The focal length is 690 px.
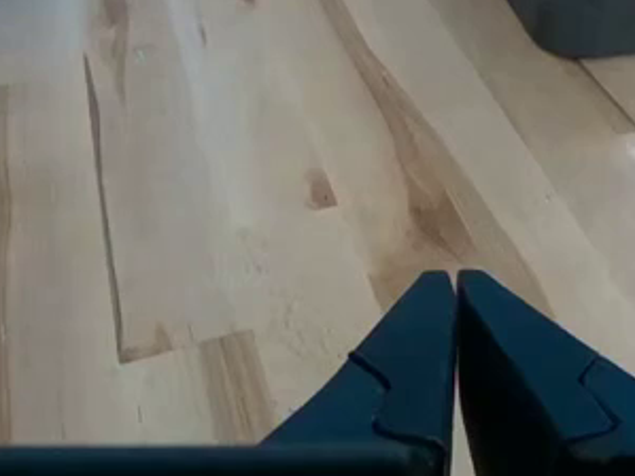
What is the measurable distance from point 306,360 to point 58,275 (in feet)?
0.313

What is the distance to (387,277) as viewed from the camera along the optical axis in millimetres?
255

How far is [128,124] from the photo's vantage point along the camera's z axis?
1.008 feet

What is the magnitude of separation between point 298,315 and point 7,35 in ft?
0.703

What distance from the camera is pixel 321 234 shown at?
267 millimetres

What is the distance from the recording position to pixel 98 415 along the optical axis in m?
0.227

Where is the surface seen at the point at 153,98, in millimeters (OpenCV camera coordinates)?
(-72, -63, 317)

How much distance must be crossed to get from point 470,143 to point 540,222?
50 millimetres

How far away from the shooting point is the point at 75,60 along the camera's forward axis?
1.096 ft

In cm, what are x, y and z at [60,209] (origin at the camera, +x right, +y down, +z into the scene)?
(-9.7, -1.2, 27.8)

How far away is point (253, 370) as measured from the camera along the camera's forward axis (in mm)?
234

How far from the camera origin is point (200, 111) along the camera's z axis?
311 millimetres

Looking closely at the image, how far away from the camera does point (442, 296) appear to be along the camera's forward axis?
0.308 ft

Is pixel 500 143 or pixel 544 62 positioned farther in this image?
pixel 544 62

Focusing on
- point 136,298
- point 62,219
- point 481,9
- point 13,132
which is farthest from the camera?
point 481,9

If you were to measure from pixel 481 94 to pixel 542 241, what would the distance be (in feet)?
0.288

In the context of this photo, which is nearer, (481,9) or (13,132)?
(13,132)

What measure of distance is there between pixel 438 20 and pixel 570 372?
12.27 inches

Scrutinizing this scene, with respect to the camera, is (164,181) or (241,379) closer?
(241,379)

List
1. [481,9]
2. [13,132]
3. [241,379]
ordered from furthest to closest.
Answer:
[481,9], [13,132], [241,379]

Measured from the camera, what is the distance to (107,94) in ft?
1.047

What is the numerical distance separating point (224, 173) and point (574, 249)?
0.143 metres

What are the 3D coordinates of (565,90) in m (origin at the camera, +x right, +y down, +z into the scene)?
(0.119, -0.070, 0.315)
